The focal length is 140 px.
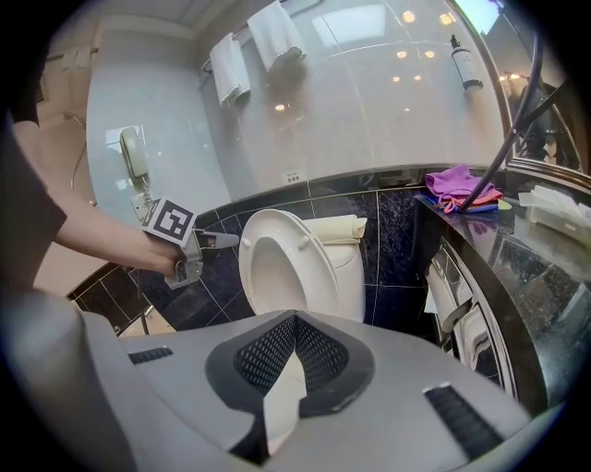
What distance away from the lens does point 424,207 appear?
11.48 inches

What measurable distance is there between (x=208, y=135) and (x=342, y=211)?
2.518 feet

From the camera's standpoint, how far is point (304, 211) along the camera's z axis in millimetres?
548

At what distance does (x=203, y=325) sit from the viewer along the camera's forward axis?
54.5 cm

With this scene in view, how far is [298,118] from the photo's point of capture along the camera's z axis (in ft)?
1.252

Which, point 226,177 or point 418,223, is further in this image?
point 226,177

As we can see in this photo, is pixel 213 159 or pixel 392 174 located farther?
pixel 213 159

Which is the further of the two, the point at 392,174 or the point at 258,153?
the point at 258,153

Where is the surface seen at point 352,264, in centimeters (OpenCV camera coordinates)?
(17.4, 7.4, 41.6)

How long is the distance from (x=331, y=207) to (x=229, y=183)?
53.8 cm

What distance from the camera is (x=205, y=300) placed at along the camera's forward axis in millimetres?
573

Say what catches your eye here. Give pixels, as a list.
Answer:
- corded phone (134, 157)

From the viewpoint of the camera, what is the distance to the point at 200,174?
55.4 cm

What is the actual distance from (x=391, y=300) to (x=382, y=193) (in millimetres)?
488

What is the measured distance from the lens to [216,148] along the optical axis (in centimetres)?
58.8

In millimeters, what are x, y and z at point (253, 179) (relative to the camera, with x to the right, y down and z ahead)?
(-192, -274, 580)

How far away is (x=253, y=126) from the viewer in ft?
1.498

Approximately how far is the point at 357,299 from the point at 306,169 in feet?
1.619
